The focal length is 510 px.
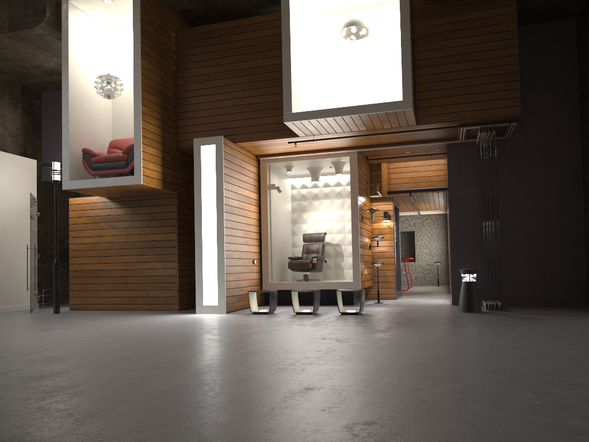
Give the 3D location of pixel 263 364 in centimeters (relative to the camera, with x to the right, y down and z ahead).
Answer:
(-25, 94, 407)

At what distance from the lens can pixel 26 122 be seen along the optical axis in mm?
11737

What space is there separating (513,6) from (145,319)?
300 inches

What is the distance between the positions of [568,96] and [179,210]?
24.1ft

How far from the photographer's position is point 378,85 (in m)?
9.38

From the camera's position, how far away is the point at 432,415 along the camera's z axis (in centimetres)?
261

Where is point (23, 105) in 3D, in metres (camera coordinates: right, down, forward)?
(-6.21, -3.25, 11.69)

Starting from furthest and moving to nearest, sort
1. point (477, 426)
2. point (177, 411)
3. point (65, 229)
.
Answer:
point (65, 229), point (177, 411), point (477, 426)

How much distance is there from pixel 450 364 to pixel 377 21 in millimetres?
7507

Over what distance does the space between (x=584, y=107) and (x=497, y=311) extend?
12.5ft

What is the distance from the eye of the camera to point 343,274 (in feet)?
38.2

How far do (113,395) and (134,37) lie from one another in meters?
7.25

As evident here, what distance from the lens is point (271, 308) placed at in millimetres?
8500

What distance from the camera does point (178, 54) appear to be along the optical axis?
9.72 meters

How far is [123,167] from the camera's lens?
347 inches

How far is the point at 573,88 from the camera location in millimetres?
9016

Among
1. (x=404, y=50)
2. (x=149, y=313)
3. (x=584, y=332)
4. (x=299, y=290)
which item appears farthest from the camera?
(x=149, y=313)

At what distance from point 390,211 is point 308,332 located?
609cm

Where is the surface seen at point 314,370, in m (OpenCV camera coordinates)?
(0.15, 0.92, 3.78)

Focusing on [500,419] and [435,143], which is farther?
[435,143]

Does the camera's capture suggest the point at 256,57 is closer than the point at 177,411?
No

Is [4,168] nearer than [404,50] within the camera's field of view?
No

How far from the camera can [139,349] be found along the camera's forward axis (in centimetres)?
499
